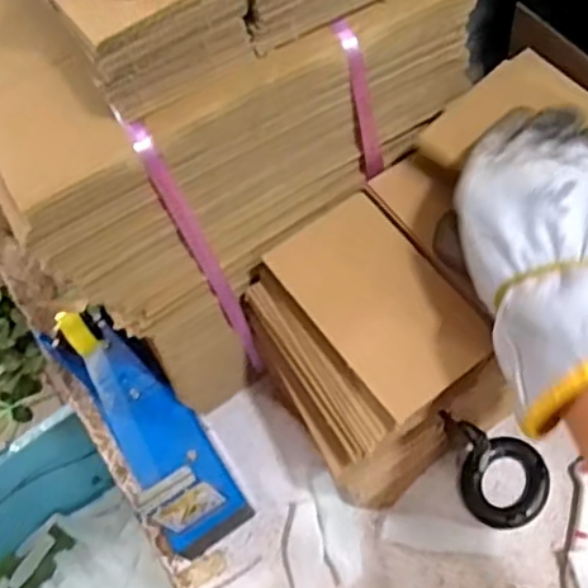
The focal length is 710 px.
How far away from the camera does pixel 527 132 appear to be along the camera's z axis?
0.38 meters

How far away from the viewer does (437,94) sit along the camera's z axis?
45.5 cm

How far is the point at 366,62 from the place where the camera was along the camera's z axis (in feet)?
1.32

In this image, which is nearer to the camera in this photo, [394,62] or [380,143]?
[394,62]

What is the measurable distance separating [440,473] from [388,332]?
18.9 centimetres

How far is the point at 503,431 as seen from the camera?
542 millimetres

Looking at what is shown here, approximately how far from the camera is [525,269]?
1.068 ft

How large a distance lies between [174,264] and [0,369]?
4.375ft

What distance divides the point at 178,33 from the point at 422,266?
189 millimetres

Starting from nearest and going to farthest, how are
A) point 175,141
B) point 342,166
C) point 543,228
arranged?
1. point 543,228
2. point 175,141
3. point 342,166

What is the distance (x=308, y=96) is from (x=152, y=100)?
0.09 metres

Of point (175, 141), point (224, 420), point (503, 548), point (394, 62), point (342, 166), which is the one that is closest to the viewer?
point (175, 141)

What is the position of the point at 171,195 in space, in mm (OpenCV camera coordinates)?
(-66, -55, 407)

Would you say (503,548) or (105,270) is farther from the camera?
(503,548)

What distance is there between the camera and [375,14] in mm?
391

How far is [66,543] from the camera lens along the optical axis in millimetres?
1263

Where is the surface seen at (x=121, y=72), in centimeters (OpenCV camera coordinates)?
(-7.8, -10.3, 34.4)

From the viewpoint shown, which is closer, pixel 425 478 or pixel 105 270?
pixel 105 270

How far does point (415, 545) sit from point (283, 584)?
0.10 meters

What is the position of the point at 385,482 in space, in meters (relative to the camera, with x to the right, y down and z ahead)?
(0.067, 0.134, 0.503)

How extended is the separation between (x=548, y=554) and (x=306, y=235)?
299 mm

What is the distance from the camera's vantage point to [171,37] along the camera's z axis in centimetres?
34.3

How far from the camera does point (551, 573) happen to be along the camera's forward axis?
1.654 feet
